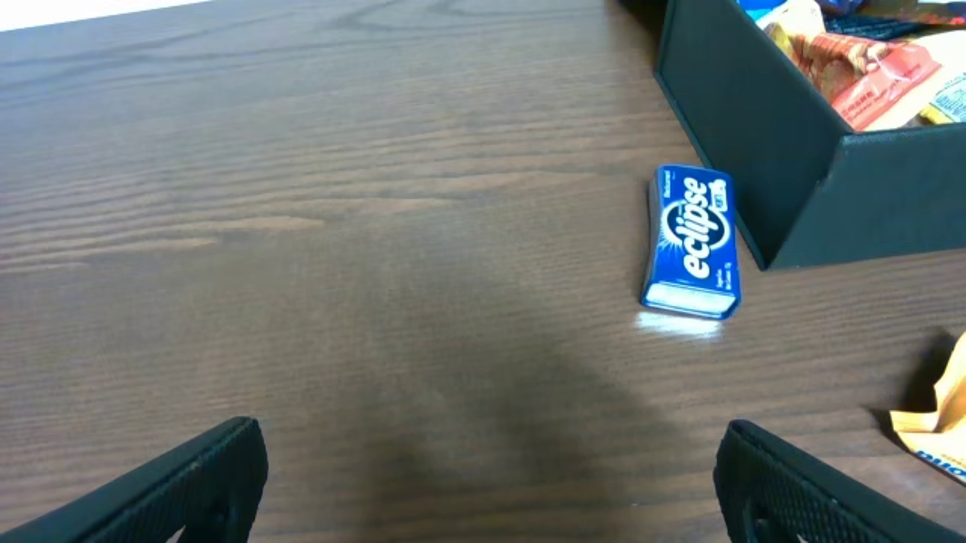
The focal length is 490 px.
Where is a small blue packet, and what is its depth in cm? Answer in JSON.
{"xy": [692, 284], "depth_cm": 21.0}
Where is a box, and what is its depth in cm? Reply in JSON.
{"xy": [850, 196], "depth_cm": 19.8}
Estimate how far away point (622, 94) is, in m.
0.337
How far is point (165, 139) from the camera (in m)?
0.342
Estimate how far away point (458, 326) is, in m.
0.231
